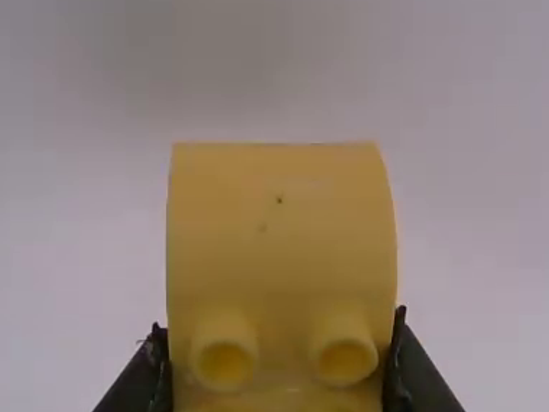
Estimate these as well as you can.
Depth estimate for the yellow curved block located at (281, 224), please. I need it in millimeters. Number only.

79

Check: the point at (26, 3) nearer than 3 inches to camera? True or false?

False

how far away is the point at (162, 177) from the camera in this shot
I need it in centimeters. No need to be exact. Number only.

16

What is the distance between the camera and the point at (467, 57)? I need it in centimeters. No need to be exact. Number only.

16

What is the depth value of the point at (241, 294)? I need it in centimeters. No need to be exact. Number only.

8

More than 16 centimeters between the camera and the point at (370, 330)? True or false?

False

